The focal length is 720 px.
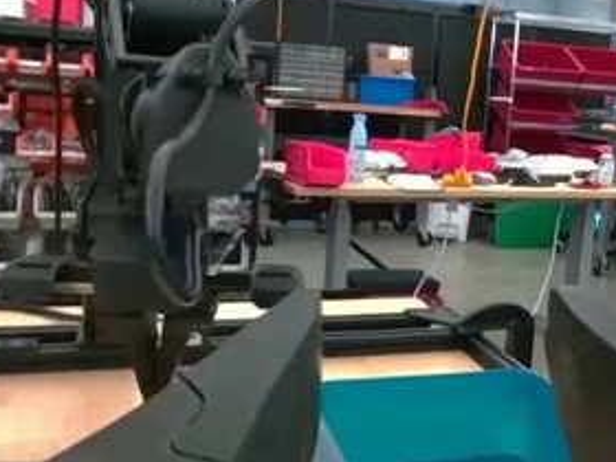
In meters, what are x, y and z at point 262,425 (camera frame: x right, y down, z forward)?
(-0.004, 0.019, 0.070)

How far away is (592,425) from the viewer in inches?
3.42

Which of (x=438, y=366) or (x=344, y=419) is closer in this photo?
(x=344, y=419)

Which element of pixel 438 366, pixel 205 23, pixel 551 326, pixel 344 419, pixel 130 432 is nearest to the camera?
pixel 130 432

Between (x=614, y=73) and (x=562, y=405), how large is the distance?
479.4 cm

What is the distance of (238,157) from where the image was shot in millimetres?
370

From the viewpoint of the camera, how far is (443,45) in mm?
4682

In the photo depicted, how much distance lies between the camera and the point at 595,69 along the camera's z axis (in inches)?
172.76

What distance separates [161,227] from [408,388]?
0.802 feet

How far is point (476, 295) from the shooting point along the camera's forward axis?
3.558 m

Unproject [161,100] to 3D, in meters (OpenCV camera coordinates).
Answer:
(-0.072, -0.065, 0.356)

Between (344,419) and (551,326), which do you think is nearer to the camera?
(551,326)

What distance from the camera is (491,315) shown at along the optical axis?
0.768 metres

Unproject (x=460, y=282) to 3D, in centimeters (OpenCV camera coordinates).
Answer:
(82.2, 27.3, 376.0)

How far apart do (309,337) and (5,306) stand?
2.603 ft

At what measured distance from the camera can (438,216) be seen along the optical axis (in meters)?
4.738

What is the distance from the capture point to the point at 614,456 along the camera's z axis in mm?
81

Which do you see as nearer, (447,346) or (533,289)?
(447,346)

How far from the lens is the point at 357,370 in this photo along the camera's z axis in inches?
27.47

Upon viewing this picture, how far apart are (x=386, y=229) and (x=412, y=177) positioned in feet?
7.843

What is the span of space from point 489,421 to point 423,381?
0.214ft

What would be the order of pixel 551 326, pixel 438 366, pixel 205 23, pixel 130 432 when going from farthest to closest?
1. pixel 438 366
2. pixel 205 23
3. pixel 551 326
4. pixel 130 432

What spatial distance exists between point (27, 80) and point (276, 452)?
2363mm
